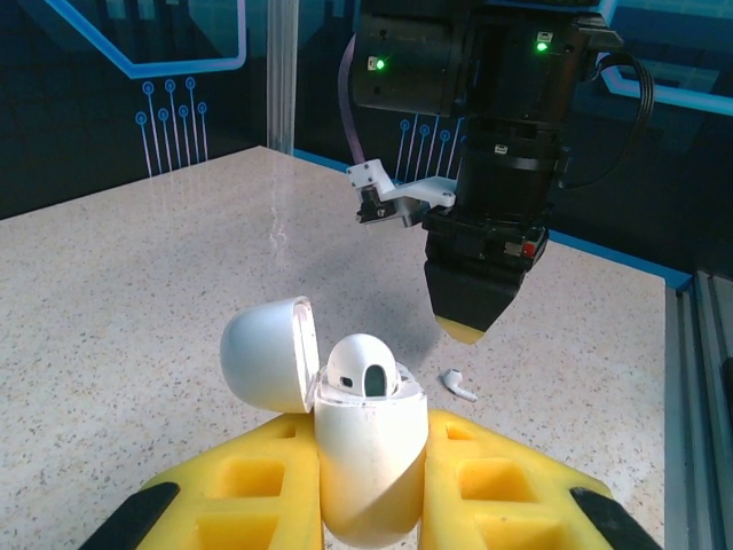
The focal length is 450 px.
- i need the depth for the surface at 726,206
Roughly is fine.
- 56 centimetres.
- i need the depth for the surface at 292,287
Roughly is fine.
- 47 centimetres.
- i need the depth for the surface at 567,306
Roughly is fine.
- 50 centimetres.
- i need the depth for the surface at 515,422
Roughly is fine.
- 35 centimetres.
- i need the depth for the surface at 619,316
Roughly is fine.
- 49 centimetres.
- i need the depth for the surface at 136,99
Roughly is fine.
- 61 centimetres.
